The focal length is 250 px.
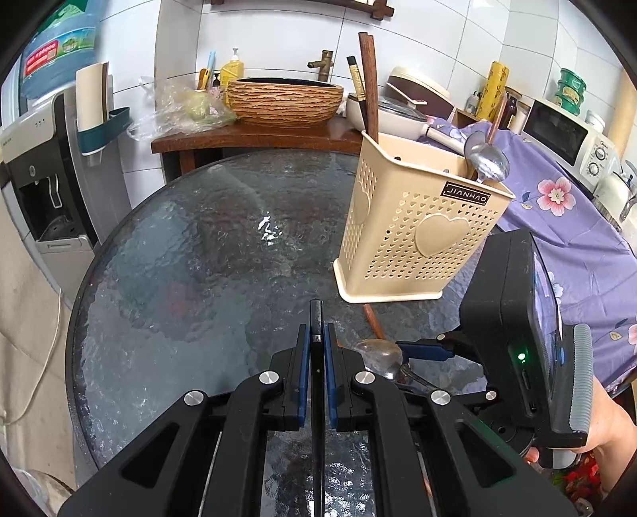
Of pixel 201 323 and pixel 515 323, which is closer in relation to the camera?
pixel 515 323

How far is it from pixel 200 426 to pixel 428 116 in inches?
41.92

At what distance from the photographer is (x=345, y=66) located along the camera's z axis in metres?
0.791

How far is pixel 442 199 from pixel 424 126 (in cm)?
67.0

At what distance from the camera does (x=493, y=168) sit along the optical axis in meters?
0.182

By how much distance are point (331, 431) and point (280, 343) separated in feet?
0.295

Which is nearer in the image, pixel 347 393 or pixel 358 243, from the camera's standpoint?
pixel 347 393

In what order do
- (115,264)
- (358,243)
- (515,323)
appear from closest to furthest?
(515,323) → (358,243) → (115,264)

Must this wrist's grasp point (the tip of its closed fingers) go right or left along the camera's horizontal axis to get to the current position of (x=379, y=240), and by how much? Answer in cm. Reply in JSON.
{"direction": "right", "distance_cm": 4.9}

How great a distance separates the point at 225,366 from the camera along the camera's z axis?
18.6 cm

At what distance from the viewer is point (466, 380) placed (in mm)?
204

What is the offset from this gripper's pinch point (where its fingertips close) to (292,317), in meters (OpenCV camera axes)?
(-0.024, 0.013, 0.100)

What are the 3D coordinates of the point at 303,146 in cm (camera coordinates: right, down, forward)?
(-4.2, -34.1, 62.4)

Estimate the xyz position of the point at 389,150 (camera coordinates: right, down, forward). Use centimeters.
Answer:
(6.5, -10.6, 19.6)

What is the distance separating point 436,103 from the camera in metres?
0.730

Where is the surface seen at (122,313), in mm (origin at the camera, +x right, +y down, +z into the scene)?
(-204, 48, 191)

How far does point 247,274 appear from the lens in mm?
258

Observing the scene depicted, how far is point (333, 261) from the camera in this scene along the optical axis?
0.958 ft

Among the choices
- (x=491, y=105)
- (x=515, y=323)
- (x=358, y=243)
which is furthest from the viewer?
(x=491, y=105)

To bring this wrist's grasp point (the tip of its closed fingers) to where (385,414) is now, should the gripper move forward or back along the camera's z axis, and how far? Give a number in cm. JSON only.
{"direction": "back", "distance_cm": 7.2}

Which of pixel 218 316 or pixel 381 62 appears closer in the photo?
pixel 218 316

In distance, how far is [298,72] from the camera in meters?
0.791

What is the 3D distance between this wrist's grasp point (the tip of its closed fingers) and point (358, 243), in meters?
0.100

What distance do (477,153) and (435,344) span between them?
0.188 m

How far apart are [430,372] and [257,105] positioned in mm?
717

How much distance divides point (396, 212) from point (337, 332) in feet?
0.407

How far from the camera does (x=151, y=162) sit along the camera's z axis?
0.608 m
